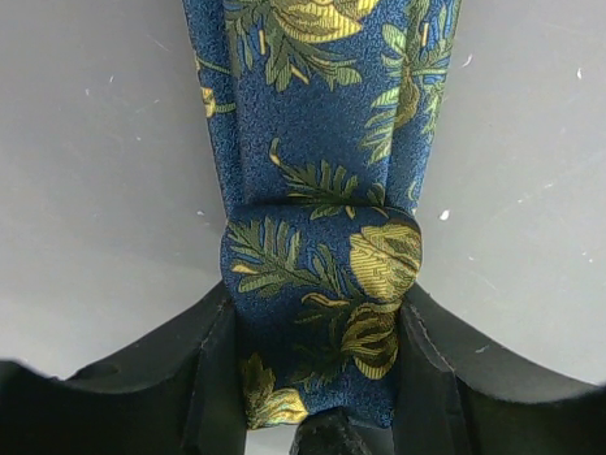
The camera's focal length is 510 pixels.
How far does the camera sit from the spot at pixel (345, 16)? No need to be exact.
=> ~8cm.
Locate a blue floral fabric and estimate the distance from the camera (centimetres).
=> (329, 265), 11cm
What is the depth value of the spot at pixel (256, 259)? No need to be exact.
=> ~11cm.
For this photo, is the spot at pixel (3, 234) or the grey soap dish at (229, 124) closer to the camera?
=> Not in view.
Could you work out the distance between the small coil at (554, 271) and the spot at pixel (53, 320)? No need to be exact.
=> Not in view.
